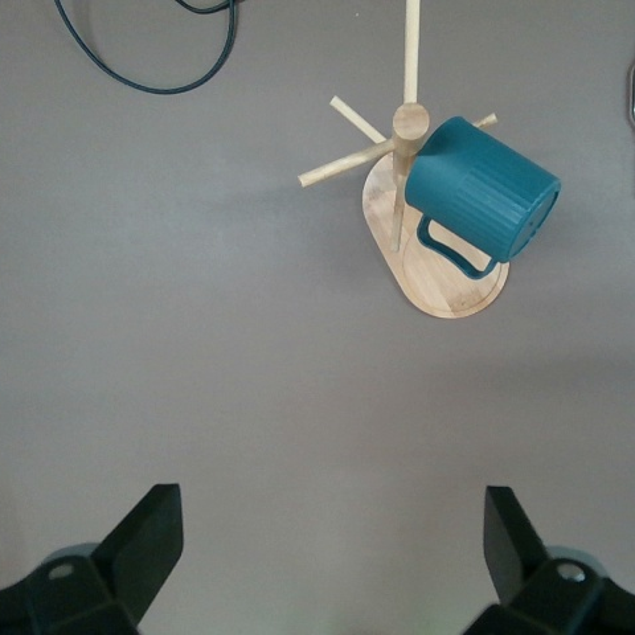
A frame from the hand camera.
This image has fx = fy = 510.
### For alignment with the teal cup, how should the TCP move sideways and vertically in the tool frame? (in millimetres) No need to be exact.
Shift 88 mm to the right and 144 mm up.

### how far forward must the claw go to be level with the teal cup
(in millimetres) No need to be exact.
Something like 227 mm.

